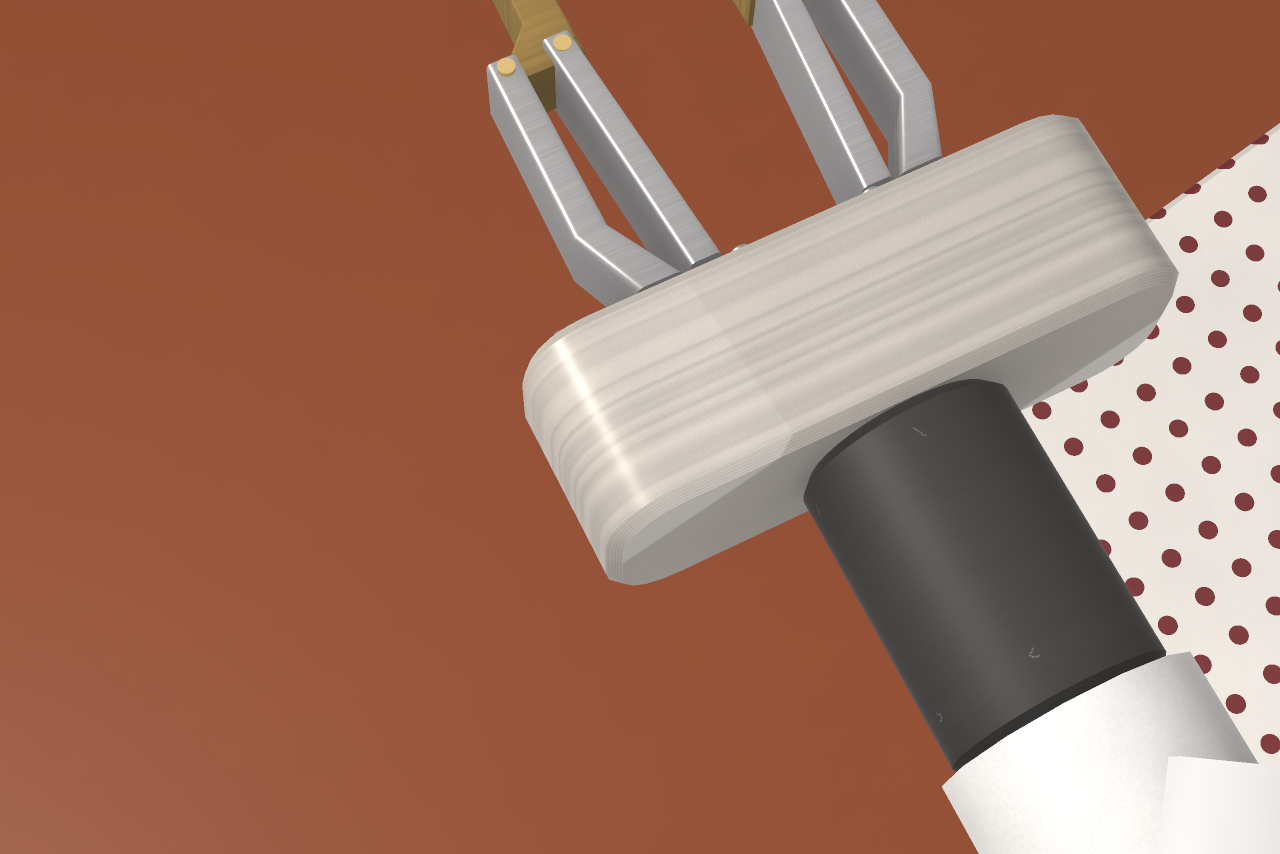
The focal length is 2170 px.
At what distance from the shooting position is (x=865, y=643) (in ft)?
5.180

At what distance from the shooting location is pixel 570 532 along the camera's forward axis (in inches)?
63.26

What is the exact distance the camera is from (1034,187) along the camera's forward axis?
19.58 inches

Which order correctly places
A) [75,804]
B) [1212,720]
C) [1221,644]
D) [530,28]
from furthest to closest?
[75,804]
[1221,644]
[530,28]
[1212,720]

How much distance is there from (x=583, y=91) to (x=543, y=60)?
0.015 m

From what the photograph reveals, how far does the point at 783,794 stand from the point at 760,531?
105.0cm

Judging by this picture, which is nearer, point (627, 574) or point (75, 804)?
point (627, 574)

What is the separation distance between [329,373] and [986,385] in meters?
1.206

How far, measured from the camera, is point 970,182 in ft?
1.632

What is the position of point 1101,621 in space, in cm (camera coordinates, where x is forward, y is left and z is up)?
(46.2, -9.8, -4.1)

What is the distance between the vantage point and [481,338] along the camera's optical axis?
1661mm

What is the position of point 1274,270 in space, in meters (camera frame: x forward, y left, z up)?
(0.653, -0.191, 0.047)

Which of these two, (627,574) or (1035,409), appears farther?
(1035,409)

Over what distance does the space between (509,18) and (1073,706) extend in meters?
0.223

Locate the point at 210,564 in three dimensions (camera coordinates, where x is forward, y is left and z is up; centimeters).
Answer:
(159.5, 31.5, -10.1)

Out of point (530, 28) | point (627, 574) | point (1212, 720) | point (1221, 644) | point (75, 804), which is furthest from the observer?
point (75, 804)

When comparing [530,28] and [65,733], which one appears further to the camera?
[65,733]

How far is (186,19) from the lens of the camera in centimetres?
175.8

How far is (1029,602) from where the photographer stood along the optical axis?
1.513ft

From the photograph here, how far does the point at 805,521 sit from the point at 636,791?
0.237 meters

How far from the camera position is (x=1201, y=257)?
0.654m

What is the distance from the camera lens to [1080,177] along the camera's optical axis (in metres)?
0.499

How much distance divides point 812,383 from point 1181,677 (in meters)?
0.101
